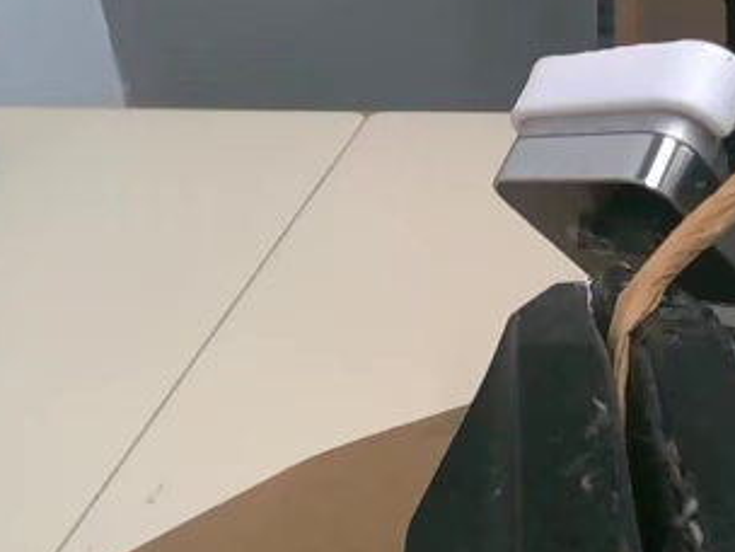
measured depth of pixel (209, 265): 0.534 m.
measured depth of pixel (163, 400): 0.436 m.
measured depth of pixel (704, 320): 0.076 m.
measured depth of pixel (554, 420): 0.067 m.
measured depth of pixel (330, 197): 0.584 m.
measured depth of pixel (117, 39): 1.030 m.
